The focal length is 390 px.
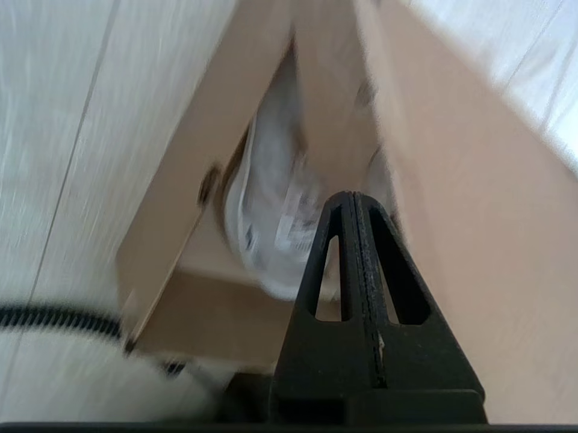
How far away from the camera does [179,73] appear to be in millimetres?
335

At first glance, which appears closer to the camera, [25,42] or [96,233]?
[25,42]

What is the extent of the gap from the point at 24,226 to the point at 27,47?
0.490 ft

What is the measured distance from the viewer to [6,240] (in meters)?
0.354

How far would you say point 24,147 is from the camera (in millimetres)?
324

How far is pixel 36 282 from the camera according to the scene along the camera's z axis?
0.384m

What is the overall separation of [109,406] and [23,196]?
30.3cm

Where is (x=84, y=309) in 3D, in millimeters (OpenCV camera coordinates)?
(-210, 96, 419)

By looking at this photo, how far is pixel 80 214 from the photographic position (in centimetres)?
36.8

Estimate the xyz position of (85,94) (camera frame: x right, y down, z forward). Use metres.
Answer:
(-0.160, -0.097, 0.323)

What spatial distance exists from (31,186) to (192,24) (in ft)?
0.615

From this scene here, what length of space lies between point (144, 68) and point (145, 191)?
107 millimetres

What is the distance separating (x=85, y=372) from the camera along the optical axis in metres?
0.463

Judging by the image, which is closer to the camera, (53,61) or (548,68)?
(53,61)

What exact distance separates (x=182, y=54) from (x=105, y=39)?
0.181 ft

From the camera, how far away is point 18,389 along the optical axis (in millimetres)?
436

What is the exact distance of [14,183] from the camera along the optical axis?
0.334 m

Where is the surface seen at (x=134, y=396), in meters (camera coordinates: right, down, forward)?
(-0.198, 0.232, 0.515)

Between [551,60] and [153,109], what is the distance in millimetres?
389

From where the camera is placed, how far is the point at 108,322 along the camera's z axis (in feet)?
1.439

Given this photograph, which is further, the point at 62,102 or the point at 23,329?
the point at 23,329
